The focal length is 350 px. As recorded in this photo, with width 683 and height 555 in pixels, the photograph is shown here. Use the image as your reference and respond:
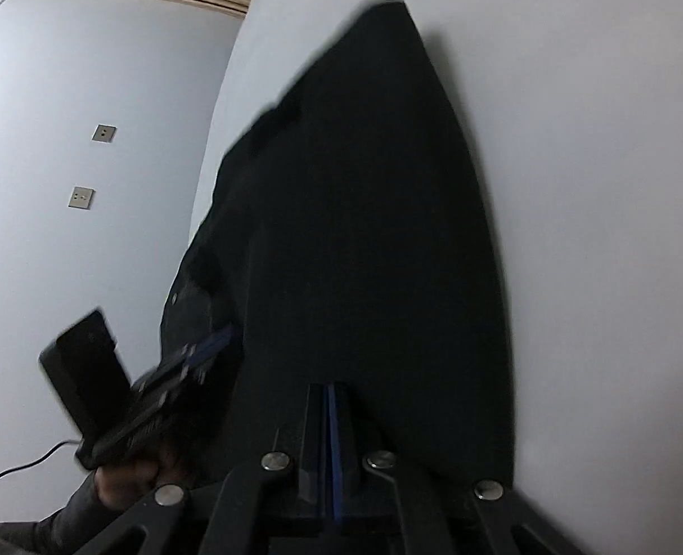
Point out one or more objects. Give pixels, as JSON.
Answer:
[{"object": "cable", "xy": [2, 475]}, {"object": "pants", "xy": [368, 227]}]

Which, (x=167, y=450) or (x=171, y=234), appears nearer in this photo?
(x=167, y=450)

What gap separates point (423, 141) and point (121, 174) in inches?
56.80

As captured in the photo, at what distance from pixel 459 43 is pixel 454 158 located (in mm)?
52

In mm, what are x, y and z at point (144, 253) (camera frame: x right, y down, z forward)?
(-732, -103, 1146)

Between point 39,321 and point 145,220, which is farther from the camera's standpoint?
point 145,220

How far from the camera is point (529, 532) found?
0.166ft

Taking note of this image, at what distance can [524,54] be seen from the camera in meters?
0.079

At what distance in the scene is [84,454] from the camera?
207mm

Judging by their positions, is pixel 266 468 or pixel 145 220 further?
pixel 145 220

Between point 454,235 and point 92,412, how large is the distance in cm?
28.6

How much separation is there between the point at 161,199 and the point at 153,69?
0.807m

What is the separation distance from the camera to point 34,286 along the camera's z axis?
86.6 cm

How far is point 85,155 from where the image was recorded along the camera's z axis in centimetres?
107.3

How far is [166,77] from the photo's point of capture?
1.382m

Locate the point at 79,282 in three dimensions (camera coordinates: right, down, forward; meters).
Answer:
(-0.933, -0.001, 0.978)

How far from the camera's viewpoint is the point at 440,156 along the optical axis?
10.2cm

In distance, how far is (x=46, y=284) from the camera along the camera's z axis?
2.941 ft
